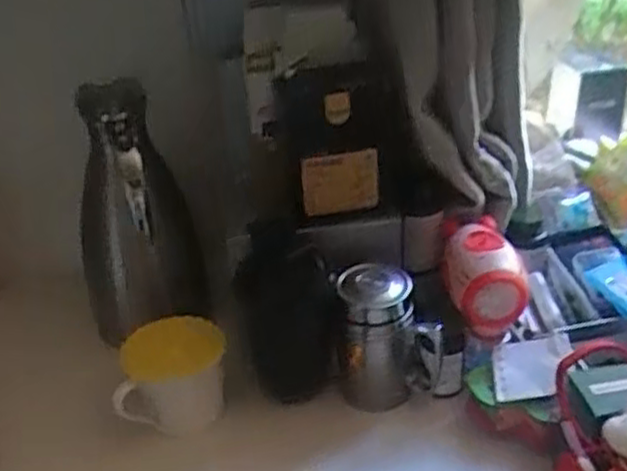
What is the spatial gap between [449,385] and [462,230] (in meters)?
0.16

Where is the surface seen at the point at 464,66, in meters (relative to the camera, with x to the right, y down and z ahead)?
(0.148, -0.166, 0.722)

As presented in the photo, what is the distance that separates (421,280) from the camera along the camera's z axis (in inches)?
32.70

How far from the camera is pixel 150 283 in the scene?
1.03 meters

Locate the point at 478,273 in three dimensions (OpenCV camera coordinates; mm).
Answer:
(160, 37, 713)

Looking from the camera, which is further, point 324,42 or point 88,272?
point 88,272

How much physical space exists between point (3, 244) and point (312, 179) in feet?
1.49

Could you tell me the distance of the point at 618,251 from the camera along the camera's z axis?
2.734 feet

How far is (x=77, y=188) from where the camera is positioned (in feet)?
2.57

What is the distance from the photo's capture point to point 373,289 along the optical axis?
71.1 cm

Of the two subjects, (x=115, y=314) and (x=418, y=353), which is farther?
(x=115, y=314)

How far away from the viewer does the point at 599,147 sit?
1039 millimetres

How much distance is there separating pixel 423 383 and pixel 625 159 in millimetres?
423

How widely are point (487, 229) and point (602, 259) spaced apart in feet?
0.45

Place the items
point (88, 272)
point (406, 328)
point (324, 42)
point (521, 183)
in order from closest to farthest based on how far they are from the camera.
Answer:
point (406, 328)
point (324, 42)
point (521, 183)
point (88, 272)

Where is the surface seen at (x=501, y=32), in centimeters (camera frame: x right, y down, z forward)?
(18.8, -20.3, 73.5)

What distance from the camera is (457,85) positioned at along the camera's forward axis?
2.434 feet

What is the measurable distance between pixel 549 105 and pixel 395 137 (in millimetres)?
450

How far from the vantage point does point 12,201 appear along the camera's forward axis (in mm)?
851

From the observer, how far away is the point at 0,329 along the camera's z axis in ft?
3.14

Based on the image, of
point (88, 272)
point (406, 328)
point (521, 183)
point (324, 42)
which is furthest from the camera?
point (88, 272)

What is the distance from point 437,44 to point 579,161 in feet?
1.33

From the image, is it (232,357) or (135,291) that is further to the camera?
(135,291)
